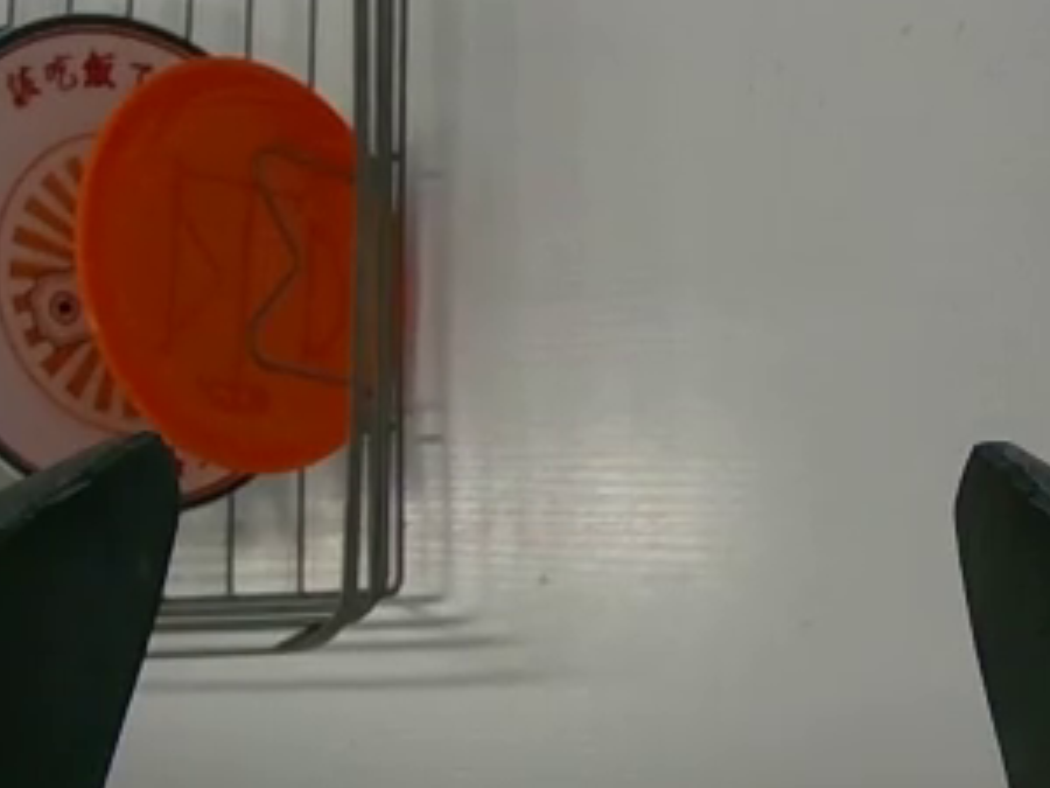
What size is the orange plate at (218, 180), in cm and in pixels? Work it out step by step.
True size ≈ 14.2 cm
Edge pixels: (209, 455), (221, 60)
Size in the image = √((221 − 209)² + (455 − 60)²) = 395 px
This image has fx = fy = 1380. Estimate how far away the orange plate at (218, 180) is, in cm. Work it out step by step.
Depth = focal length × true size ÷ size in the image = 1380 × 14.2 ÷ 395 = 49.6 cm
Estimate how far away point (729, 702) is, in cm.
49.5
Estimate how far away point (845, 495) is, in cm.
50.0
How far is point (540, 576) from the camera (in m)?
0.52
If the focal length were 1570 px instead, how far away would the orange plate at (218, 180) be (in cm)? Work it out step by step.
Depth = focal length × true size ÷ size in the image = 1570 × 14.2 ÷ 395 = 56.4 cm
